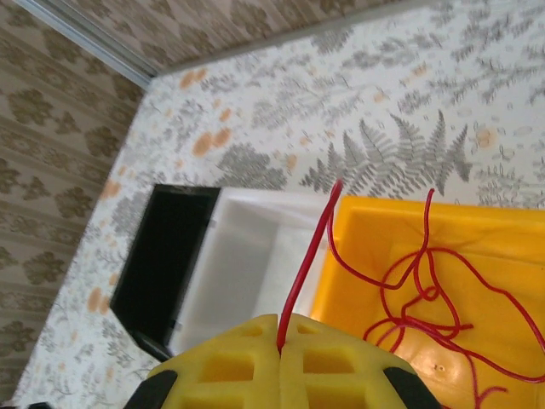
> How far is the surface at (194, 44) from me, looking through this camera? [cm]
60.6 centimeters.
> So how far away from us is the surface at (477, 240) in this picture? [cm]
19.4 centimeters.
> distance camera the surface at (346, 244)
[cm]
20.9 centimeters.
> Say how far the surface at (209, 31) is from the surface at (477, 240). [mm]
529 millimeters.
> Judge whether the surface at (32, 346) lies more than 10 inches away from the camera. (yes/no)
Yes.
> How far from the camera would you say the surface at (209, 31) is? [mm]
554 millimeters.
